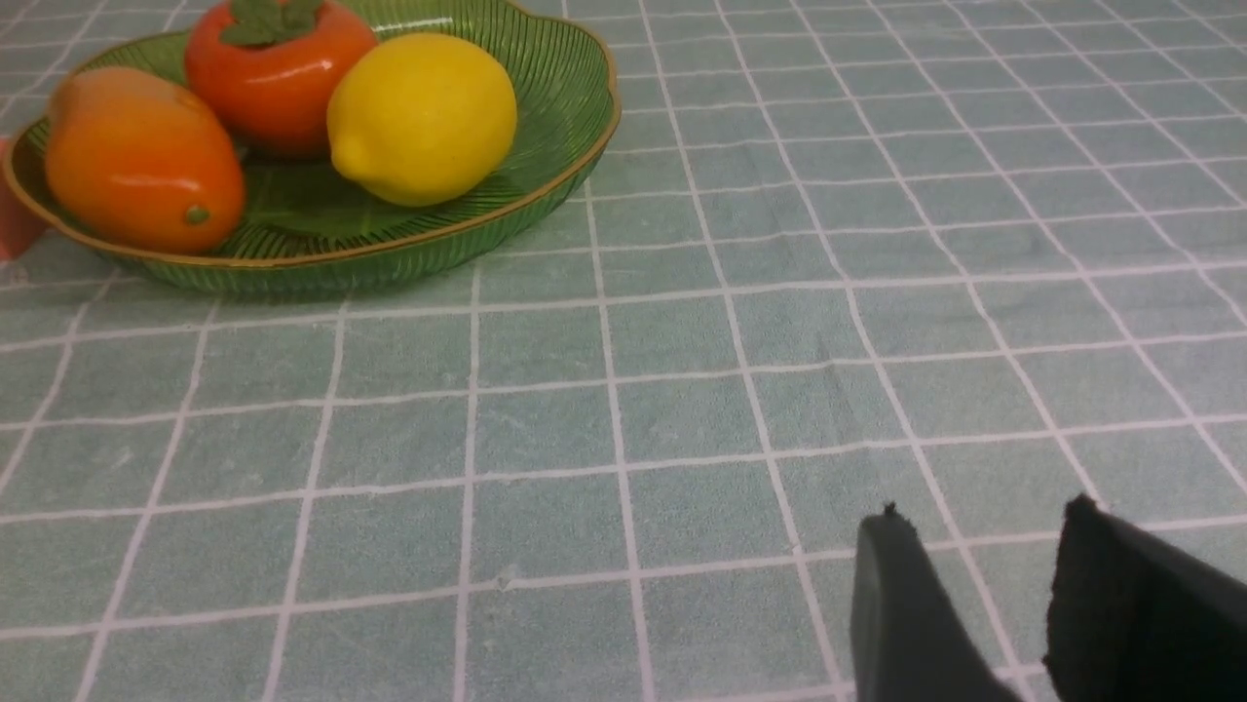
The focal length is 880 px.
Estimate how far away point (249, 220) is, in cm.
38.5
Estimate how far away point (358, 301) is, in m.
0.343
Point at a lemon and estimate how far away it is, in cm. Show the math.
Position in the image: (422, 115)
Edge pixels: (377, 195), (468, 42)
Apparent span = sqrt((468 - 377)**2 + (195 - 42)**2) = 178 px
True span ~ 7.5 cm
Distance = focal length * true span / apparent span = 880 * 7.5 / 178 = 37.1 cm
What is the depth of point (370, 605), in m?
0.245
